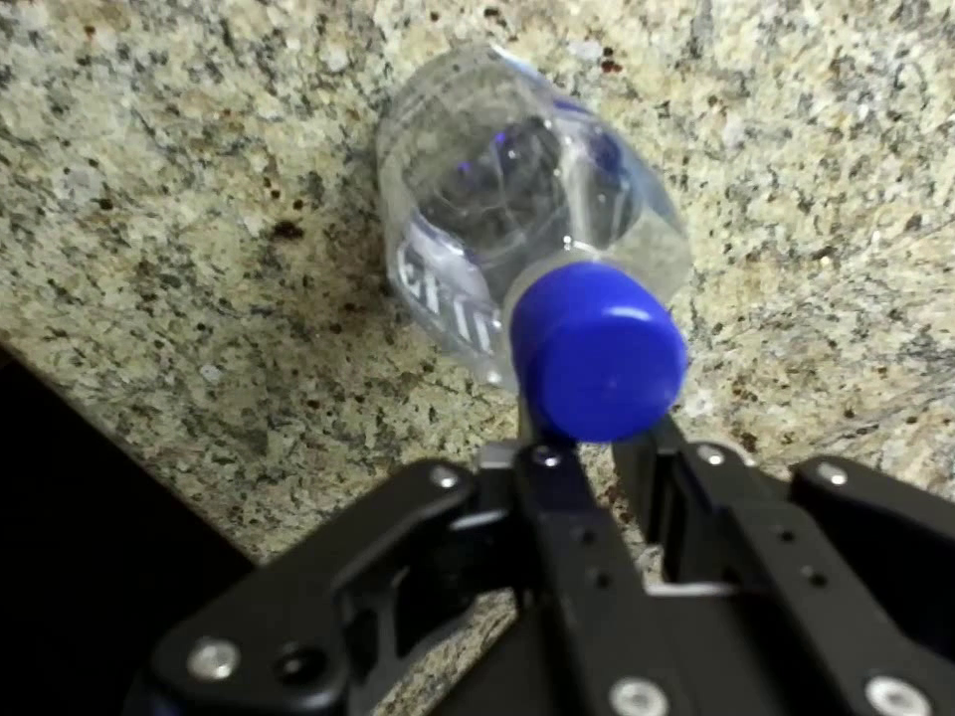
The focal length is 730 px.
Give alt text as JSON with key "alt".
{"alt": "A black robotic gripper reaching toward a clear plastic bottle with a blue cap on a speckled stone surface"}

Please work out how wide the blue cap at (612, 377) is. Report lengths in millimetres. Reply in plain English.
My estimate is 28 mm.

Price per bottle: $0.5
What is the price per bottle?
The price per bottle is $0.5.

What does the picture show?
A black gripper is at the blue cap of a clear plastic bottle on a speckled, granite-like surface.

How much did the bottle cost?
Can't tell from the photo.

